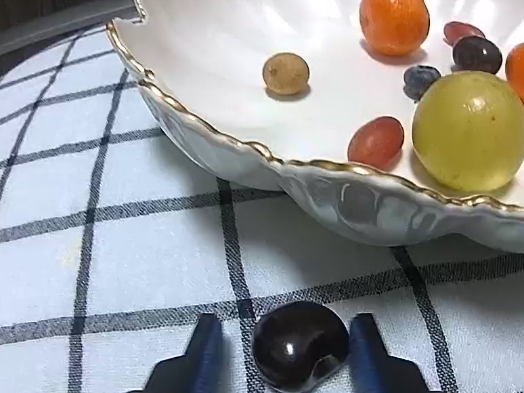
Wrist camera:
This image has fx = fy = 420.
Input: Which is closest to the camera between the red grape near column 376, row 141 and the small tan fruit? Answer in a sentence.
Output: The red grape is closer to the camera.
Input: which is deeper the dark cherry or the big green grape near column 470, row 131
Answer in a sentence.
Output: It would be the big green grape.
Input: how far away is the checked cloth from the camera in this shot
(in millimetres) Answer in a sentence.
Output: It's 149mm away.
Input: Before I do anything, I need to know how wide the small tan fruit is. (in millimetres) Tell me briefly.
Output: 23mm, roughly.
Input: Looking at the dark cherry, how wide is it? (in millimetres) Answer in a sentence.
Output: I'd put it at 28mm.
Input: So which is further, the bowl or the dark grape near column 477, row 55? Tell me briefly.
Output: the dark grape
